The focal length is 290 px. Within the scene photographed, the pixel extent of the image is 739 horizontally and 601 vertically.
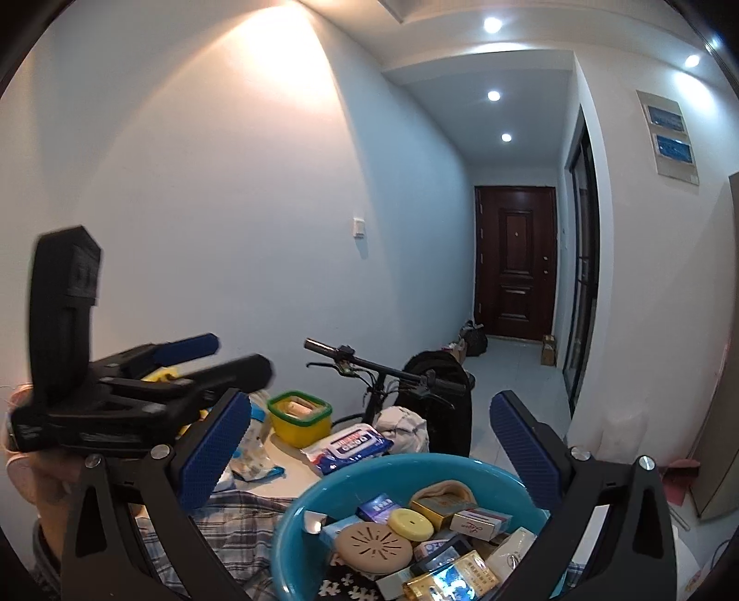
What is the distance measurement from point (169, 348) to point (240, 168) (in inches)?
32.24

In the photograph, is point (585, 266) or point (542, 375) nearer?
point (585, 266)

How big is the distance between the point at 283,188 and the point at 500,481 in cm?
105.8

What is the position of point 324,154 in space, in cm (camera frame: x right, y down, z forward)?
(-19.0, -67.4, 109.9)

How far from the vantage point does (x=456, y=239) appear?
2896 millimetres

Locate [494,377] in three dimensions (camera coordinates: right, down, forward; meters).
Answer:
(1.254, 0.678, 2.577)

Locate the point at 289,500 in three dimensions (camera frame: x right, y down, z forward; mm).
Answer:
(-132, 322, 386)

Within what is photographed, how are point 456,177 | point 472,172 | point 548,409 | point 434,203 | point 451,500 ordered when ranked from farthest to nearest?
point 472,172, point 456,177, point 434,203, point 548,409, point 451,500

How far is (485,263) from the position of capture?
12.292 feet

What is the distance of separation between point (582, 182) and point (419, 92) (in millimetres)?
1647

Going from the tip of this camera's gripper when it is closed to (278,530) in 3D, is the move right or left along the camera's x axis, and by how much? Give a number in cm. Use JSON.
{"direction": "left", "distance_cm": 10.7}

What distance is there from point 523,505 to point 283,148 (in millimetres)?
1196

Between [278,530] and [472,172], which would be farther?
[472,172]

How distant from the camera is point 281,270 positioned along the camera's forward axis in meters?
0.998

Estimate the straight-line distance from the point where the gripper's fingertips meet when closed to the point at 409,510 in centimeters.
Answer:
27.1

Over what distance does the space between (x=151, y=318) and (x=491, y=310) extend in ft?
12.995

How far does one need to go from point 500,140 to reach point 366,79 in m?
1.994

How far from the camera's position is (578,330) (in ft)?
6.907

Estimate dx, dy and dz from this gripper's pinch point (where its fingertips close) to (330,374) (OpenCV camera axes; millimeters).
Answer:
(-176, 265, 1161)

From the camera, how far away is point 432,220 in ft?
7.329

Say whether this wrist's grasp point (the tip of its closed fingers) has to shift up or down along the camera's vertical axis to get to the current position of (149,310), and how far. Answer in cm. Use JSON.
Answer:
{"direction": "up", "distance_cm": 3.2}

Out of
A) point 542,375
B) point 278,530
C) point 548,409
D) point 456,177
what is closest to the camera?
point 278,530

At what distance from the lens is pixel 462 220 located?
3.089m

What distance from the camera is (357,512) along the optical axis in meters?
0.293

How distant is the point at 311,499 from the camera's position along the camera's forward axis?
30.7cm

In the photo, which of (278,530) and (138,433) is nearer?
(138,433)

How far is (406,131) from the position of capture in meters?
1.737
